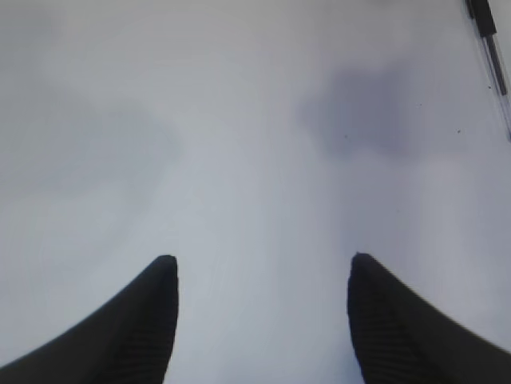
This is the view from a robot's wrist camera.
how far till the fingertips are even with the pen at [480, 12]
[cm] -> 21.9 centimeters
Before approaching the pen at [480, 12], how far must I move horizontally and vertically to be lined up in cm? -> Right by 16.3 centimeters, then up by 8.2 centimeters
